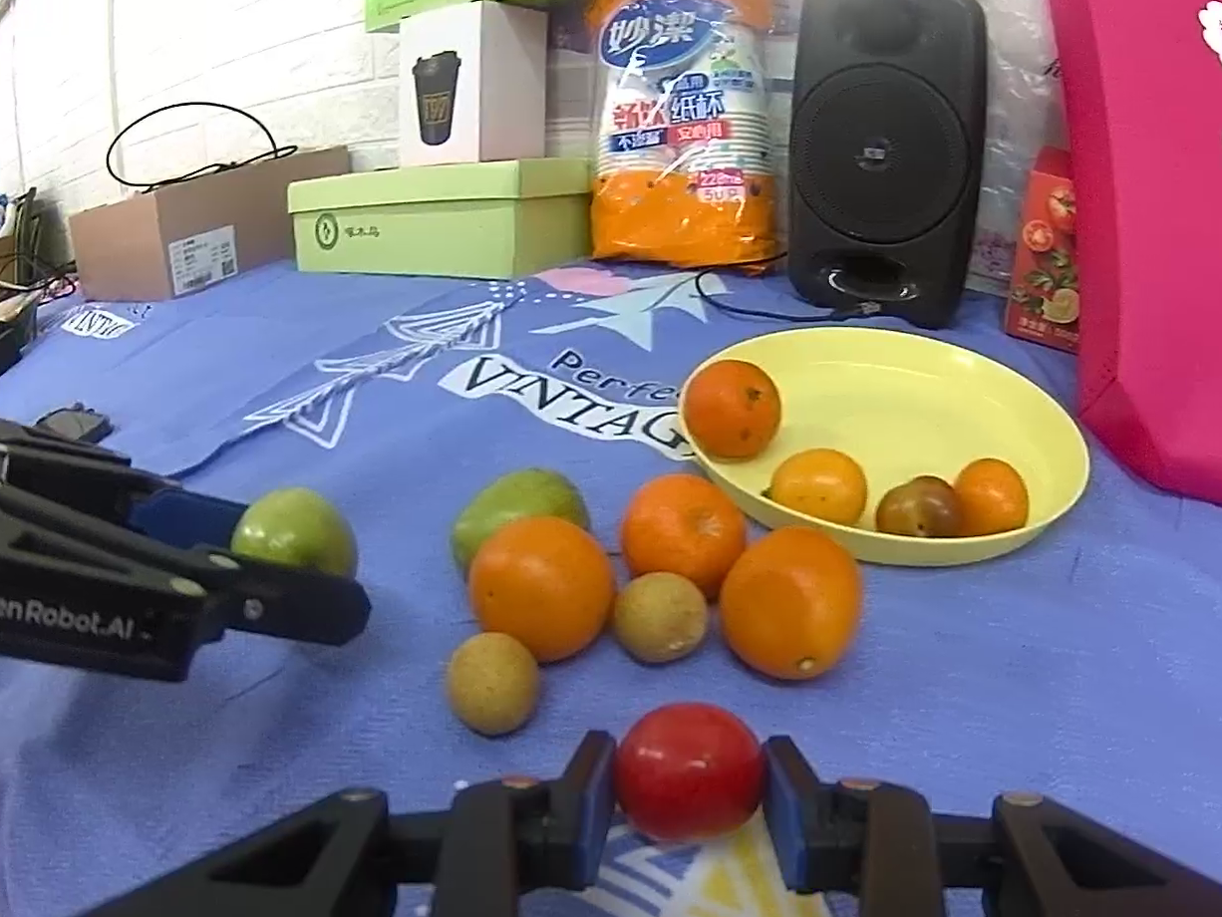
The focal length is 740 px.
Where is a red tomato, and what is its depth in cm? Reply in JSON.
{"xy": [690, 765], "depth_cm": 12.4}
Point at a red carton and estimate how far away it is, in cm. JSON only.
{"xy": [1045, 288], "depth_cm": 40.7}
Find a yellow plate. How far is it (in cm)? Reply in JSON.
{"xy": [912, 406], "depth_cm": 35.7}
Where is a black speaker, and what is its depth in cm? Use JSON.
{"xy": [889, 82], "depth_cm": 37.3}
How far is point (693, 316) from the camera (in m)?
0.447
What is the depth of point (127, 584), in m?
0.104
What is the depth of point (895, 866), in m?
0.075
